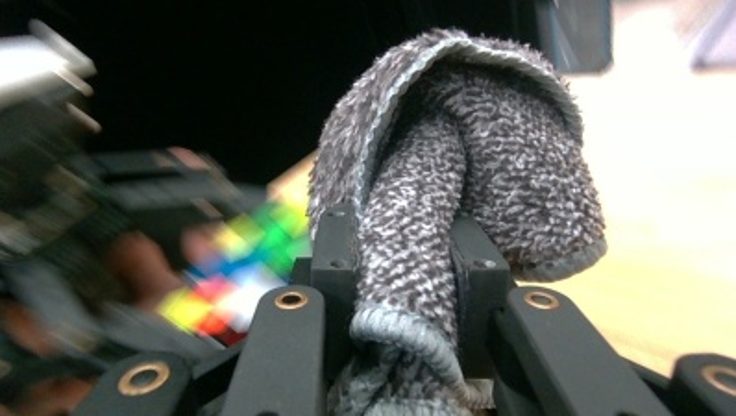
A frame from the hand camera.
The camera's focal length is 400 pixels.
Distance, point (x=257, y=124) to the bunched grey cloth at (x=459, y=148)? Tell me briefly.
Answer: I'd say 41.4 inches.
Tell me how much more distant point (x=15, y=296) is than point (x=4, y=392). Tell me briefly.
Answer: 0.9 inches, approximately.
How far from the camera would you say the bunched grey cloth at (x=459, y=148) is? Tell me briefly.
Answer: The camera is 3.7 inches from the bunched grey cloth at (x=459, y=148).
